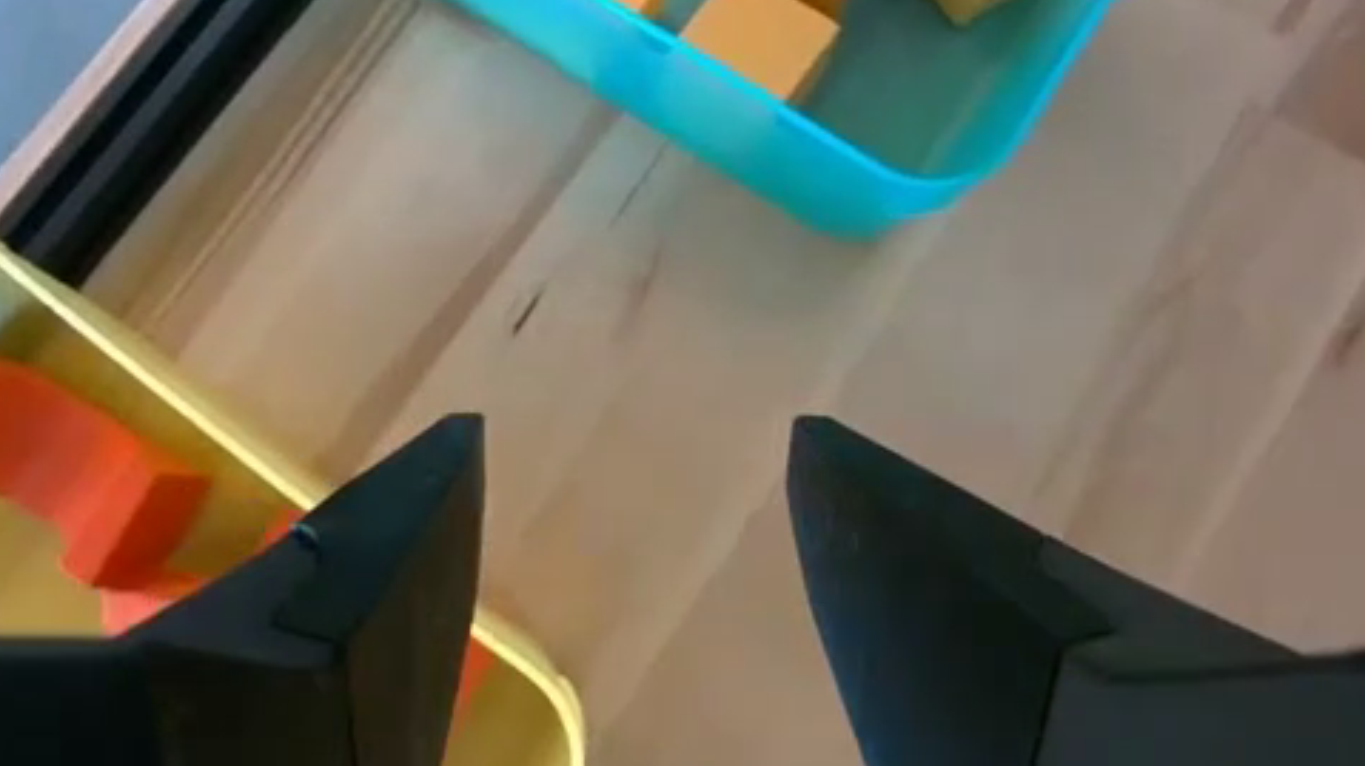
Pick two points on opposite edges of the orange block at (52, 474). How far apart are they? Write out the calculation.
Physical size ~ 2.9 cm
Edges: (28, 512), (97, 407)
Size in the image = sqrt((97 - 28)**2 + (512 - 407)**2) = 126 px
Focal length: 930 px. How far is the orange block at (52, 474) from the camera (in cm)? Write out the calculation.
Distance = focal length * physical size / size in the image = 930 * 2.9 / 126 = 21.4 cm
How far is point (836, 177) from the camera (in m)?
0.193
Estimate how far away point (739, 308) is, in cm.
23.9
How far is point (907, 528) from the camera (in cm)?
7.9
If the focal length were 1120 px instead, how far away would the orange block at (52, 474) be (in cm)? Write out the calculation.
Distance = focal length * physical size / size in the image = 1120 * 2.9 / 126 = 25.8 cm
